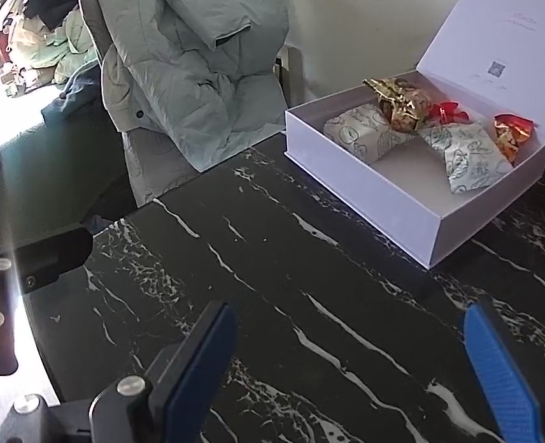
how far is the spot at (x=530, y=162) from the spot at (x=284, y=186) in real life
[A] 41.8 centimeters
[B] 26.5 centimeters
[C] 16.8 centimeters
[B]
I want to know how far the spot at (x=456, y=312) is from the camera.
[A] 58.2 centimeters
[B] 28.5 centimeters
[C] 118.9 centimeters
[B]
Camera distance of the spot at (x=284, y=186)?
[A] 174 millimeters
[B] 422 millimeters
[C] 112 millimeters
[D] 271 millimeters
[B]
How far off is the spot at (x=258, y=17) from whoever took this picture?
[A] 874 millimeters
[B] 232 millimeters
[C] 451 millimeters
[A]
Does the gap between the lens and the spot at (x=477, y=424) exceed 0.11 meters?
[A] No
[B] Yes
[B]
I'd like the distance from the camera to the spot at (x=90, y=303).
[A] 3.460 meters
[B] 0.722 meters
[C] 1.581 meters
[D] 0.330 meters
[D]
